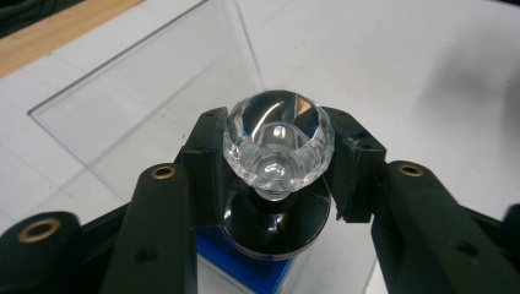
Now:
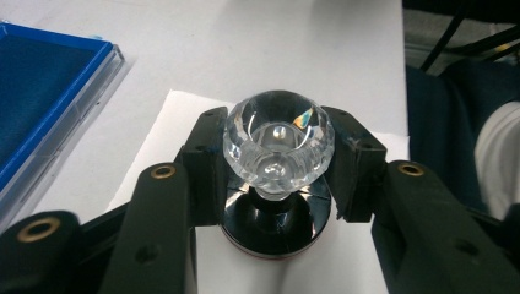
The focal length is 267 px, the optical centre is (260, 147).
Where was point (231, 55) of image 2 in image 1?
[445, 165]
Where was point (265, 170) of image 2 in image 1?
moved
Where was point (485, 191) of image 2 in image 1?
out of view
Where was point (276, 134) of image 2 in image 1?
moved
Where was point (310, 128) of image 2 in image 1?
moved
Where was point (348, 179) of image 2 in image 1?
on the gripper
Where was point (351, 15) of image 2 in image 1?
out of view
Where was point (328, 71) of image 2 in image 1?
out of view
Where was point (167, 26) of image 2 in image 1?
[382, 119]
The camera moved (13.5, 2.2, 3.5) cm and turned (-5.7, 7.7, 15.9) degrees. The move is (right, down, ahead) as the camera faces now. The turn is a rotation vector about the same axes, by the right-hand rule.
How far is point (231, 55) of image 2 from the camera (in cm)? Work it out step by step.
In image 1: (445, 165)
Lens distortion: small
Corrected for the turn = (445, 165) rotated by (5.7, -7.7, -15.9) degrees = (392, 95)
Parallax in x = 392 − 231 = 161 px
Pixels from centre = 392 − 260 = 132 px
Depth = (focal length × move right − pixels from centre × move ahead) ÷ parallax = (267 × 13.5 − 132 × 3.5) ÷ 161 = (3604.5 − 462) ÷ 161 = 3142.5 ÷ 161 = 19.5 cm
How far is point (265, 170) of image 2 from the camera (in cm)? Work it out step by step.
In image 1: it moved, so can't triangulate
Depth ≈ 8.1 cm
